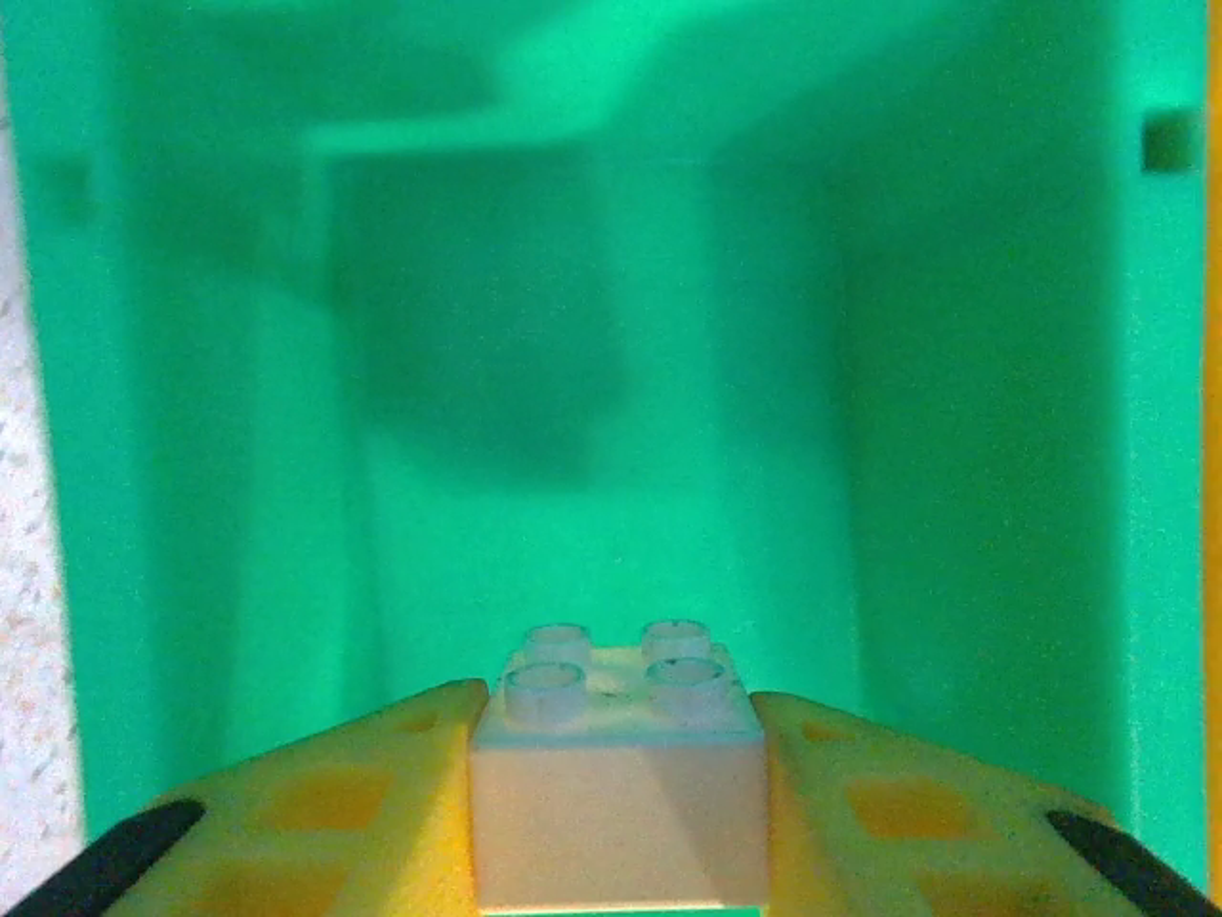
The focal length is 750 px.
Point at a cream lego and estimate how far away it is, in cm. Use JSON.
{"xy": [611, 736], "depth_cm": 7.6}
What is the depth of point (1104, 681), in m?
0.083
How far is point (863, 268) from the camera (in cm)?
14.5
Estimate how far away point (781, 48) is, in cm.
10.4
